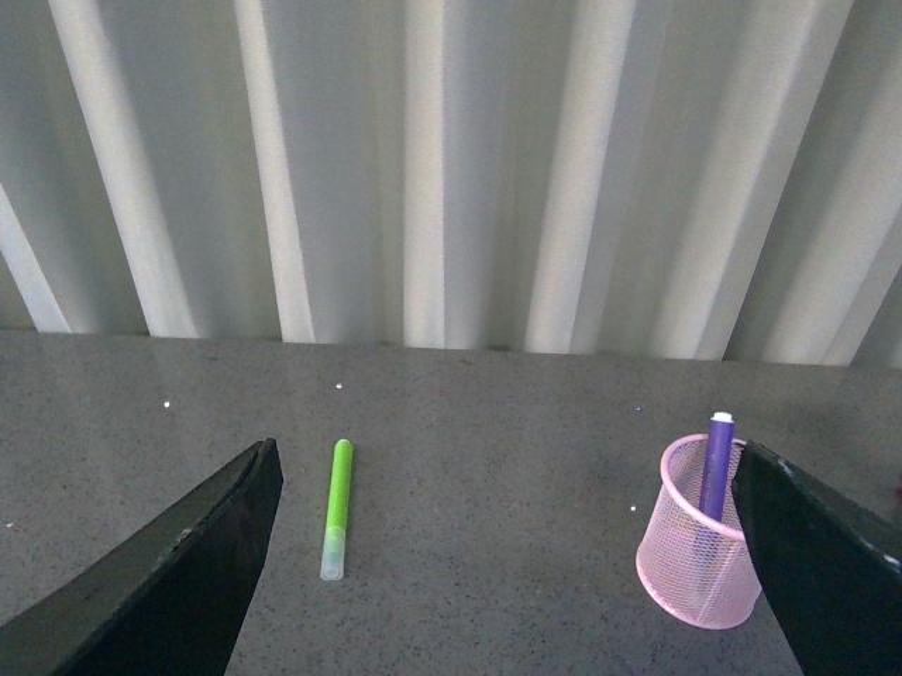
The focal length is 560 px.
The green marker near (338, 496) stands 1.5 cm high.
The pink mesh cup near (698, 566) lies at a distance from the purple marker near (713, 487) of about 5.3 cm.
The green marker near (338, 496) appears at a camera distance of 44.7 cm.
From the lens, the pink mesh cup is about 35.3 cm away.
